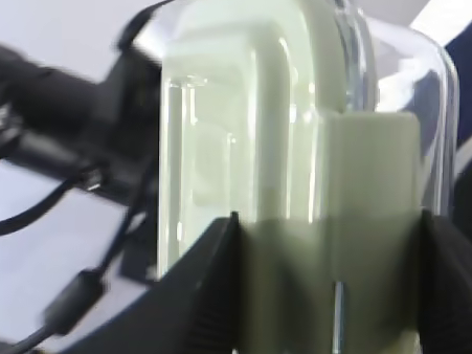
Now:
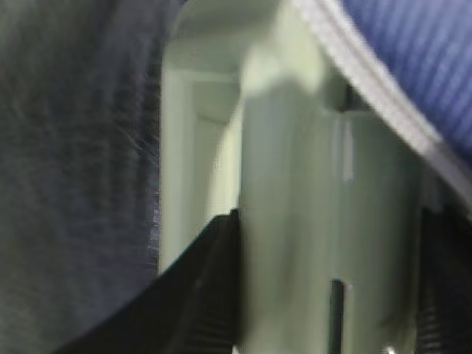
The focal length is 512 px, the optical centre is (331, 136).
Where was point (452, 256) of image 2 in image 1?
on the gripper
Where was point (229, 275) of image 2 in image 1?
on the gripper
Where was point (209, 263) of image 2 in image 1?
on the gripper
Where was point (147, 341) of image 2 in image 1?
on the gripper
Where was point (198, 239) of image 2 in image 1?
on the gripper
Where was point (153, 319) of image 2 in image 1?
on the gripper
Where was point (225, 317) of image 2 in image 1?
on the gripper
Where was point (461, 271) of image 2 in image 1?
on the gripper
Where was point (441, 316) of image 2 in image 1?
on the gripper
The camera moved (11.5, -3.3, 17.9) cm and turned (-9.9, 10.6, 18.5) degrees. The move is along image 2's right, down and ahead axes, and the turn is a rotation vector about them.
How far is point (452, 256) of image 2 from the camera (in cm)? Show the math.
In image 1: it moves with the camera, so can't triangulate
Depth ≈ 9.3 cm
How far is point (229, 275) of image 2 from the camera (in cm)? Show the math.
In image 1: it moves with the camera, so can't triangulate
Depth ≈ 10.0 cm
